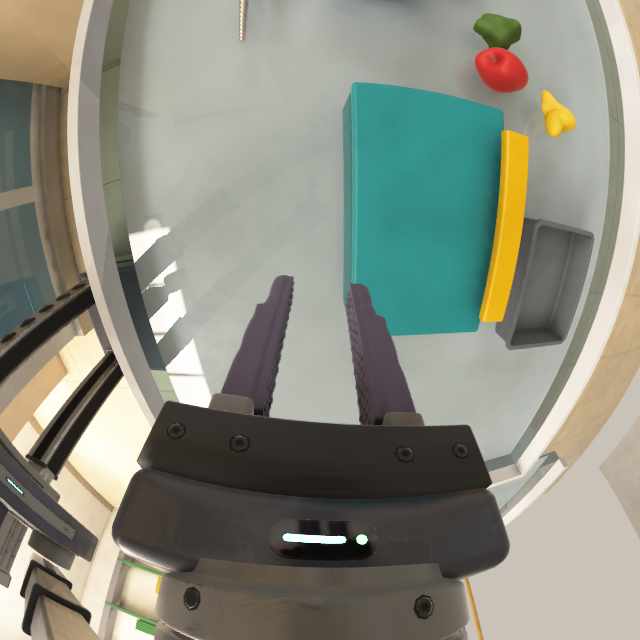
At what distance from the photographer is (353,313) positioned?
0.140 meters

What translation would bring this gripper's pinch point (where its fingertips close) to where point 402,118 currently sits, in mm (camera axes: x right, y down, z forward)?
(73, -163, 28)

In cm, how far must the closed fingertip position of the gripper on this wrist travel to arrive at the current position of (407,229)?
13.3

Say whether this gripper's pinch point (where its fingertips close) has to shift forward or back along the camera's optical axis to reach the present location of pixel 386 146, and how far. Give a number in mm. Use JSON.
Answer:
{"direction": "forward", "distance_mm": 41}

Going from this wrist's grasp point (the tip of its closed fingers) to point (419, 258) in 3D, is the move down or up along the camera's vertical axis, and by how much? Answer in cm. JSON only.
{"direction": "up", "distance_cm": 4.4}

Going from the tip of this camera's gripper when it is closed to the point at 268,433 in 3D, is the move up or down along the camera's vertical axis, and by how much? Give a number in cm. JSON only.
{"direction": "down", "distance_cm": 4.2}

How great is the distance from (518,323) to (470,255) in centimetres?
25.5

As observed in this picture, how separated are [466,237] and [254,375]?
25.6 centimetres

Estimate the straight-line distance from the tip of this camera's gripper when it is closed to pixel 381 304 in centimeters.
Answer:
13.1

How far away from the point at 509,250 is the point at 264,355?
25.6 centimetres

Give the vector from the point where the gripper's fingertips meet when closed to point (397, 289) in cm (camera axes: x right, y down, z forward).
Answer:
(7.8, -1.4, 10.7)

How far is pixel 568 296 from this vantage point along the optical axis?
0.355 metres

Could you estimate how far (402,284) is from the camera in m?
0.272

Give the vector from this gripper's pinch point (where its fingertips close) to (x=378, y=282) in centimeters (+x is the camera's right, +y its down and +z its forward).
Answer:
(5.8, -2.0, 10.3)

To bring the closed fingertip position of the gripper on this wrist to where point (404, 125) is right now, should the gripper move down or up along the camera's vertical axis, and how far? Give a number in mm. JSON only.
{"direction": "up", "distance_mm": 157}

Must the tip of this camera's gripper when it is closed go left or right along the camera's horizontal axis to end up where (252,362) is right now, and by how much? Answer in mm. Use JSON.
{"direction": "left", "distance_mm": 23}

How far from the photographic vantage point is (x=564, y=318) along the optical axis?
14.48 inches

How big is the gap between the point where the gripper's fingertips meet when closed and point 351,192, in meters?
0.136

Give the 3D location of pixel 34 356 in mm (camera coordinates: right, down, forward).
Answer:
(-1339, 171, 801)

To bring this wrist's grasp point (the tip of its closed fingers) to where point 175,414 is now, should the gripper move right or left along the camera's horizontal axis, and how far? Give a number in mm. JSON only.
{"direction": "left", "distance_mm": 35}
